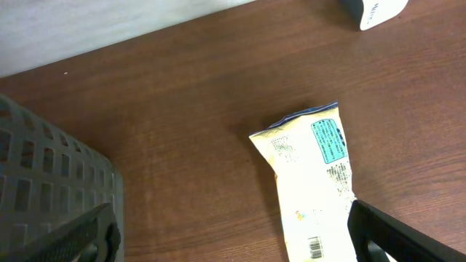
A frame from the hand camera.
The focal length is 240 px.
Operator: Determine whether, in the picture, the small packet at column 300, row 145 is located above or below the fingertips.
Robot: above
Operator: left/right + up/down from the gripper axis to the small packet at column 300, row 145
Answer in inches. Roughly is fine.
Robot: 4 to the right; 3 down
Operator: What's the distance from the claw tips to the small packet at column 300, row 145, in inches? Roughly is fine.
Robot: 10
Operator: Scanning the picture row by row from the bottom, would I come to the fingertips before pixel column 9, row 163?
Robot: yes
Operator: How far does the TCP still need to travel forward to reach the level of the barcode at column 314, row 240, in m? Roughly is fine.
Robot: 0.14
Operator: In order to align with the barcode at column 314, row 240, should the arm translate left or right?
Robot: right
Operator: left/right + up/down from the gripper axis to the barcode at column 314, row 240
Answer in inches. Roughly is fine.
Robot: 4 to the right; 7 down
